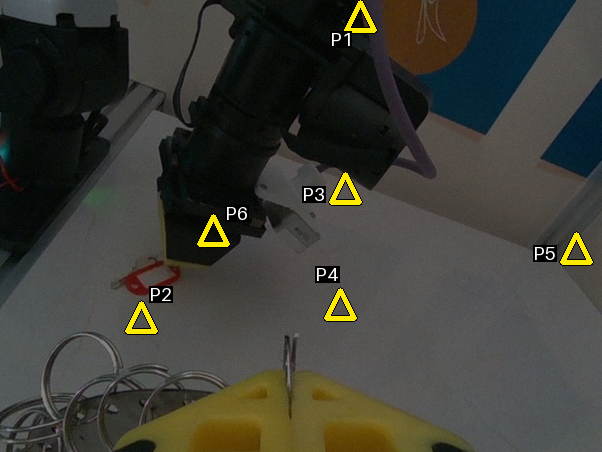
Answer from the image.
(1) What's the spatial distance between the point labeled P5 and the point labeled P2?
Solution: Roughly 764 millimeters in a straight line.
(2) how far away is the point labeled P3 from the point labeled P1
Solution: 402 millimeters or so.
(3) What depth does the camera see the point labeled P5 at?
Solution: Close to 786 millimeters.
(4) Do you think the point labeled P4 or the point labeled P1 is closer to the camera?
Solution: Pretty sure it's the point labeled P1.
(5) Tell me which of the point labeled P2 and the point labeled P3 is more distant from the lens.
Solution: That's the point labeled P3.
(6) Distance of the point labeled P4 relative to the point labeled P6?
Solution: Somewhere around 165 millimeters.
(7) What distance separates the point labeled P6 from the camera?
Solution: 319 millimeters or so.
